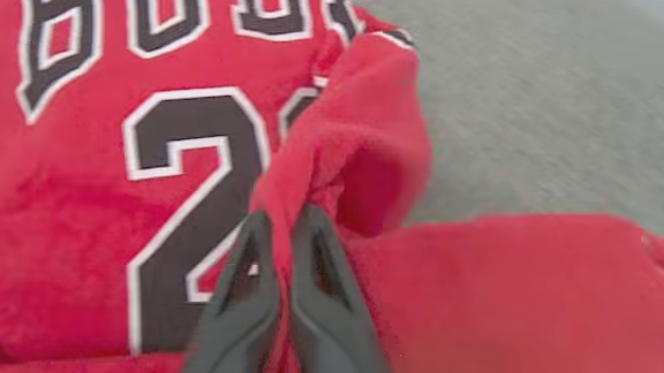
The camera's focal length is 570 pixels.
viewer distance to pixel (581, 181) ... 26.5cm.
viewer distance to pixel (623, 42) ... 31.7cm.
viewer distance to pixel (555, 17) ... 31.3cm.
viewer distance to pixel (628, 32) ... 32.2cm.
